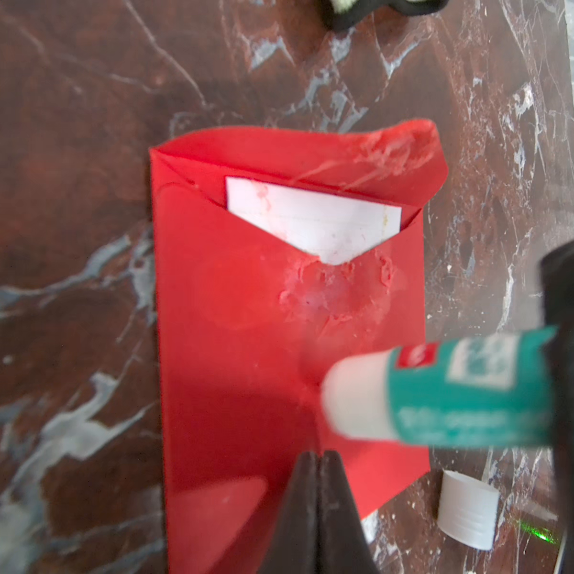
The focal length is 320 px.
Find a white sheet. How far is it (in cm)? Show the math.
Pixel: (315, 223)
Edge pixels: (304, 252), (315, 191)
Size in the image = √((315 - 304)² + (252 - 191)²) = 62 px
Physical size ≈ 1.8 cm
Distance = focal length · physical size / size in the image = 320 · 1.8 / 62 = 9.3 cm
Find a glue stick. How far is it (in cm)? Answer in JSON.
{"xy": [435, 393], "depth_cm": 7.1}
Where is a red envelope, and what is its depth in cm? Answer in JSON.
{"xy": [241, 347], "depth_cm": 8.4}
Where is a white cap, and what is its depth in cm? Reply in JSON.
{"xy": [468, 513], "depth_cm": 13.9}
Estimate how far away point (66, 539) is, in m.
0.062
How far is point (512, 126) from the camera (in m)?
0.232
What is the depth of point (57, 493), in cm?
6.1
